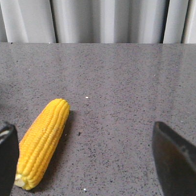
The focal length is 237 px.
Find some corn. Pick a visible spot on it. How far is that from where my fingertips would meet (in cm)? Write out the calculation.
Where the fingertips would meet: at (86, 138), depth ≈ 11.7 cm
Corn: at (43, 142), depth ≈ 32.8 cm
Ahead = object depth - fingertip depth = 32.8 - 11.7 = 21.1 cm
Right of the fingertips ≈ -5.8 cm
Down from the fingertips ≈ 6.2 cm
Total distance = √(ahead² + right² + down²) = √(21.1² + (-5.8)² + 6.2²) = 22.7 cm
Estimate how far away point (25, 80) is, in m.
0.540
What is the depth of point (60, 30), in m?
0.700
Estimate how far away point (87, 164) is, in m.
0.346
